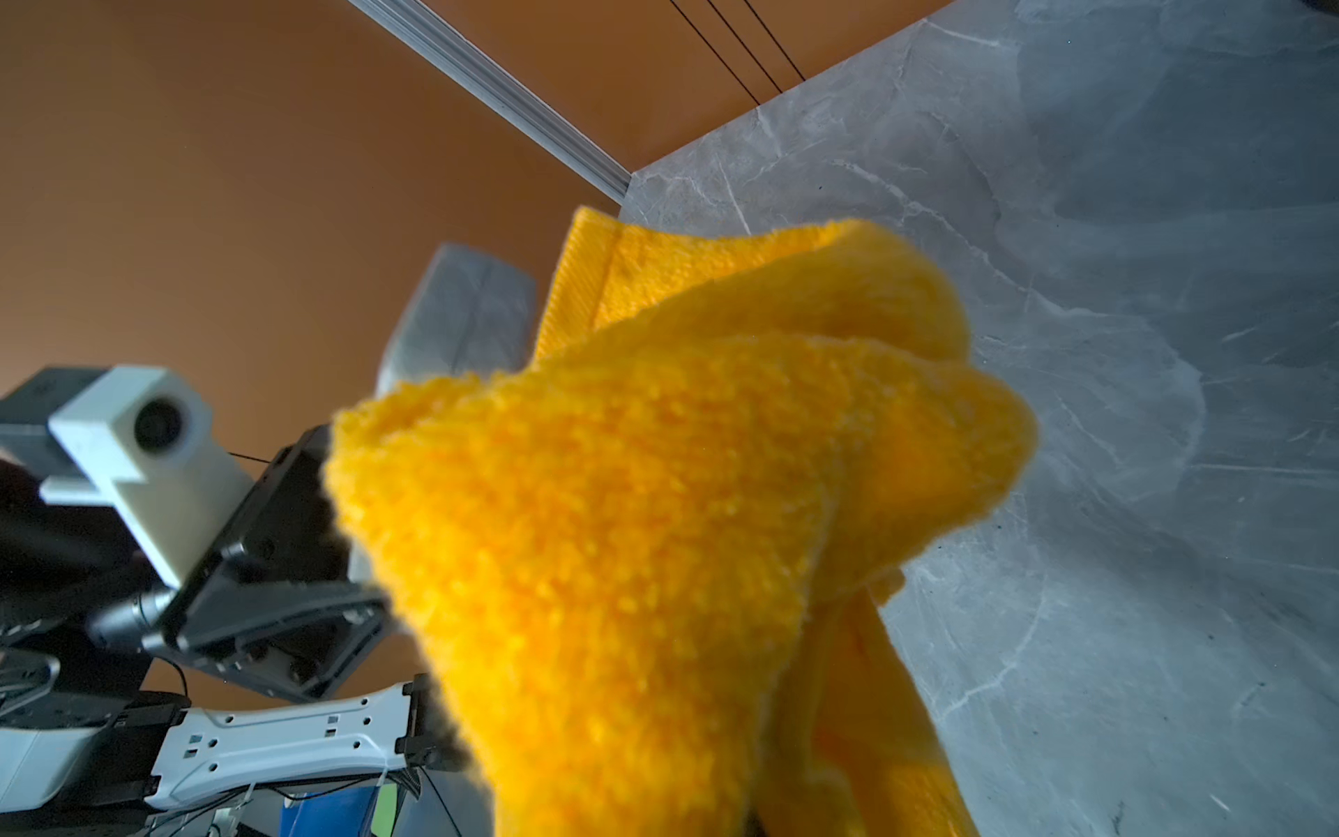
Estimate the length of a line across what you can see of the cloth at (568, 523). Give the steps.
Real size ≈ 8.1 cm
Opposite edges: (339, 523), (966, 523)
Size in the image = 966 - 339 = 627 px
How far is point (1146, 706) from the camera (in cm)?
21.6
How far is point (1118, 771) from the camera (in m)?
0.22
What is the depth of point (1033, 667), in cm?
24.9
